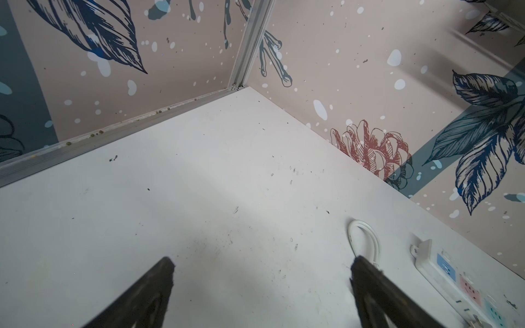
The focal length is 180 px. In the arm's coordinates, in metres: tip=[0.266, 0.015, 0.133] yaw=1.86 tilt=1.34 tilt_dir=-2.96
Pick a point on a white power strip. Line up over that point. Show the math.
White power strip: pixel (473, 303)
Spot straight below the gripper: (201, 319)
Error right in the image ≈ 0.421 m
Error up in the image ≈ 0.038 m
Image right, in the arm's axes = (cos(yaw), sin(yaw)) = (cos(1.86), sin(1.86)) = (-0.285, 0.958)
Image up, in the arm's axes = (-sin(yaw), cos(yaw)) = (-0.958, -0.285)
Move = error right × image right + error up × image up = 0.421 × (-0.285, 0.958) + 0.038 × (-0.958, -0.285) = (-0.156, 0.392) m
Target = tip + move = (0.266, 0.015) + (-0.156, 0.392) = (0.110, 0.407) m
Length of the move = √((-0.156)² + 0.392²) = 0.422 m
Lined up before moving (within 0.02 m)? 0.422 ≥ 0.02, so no
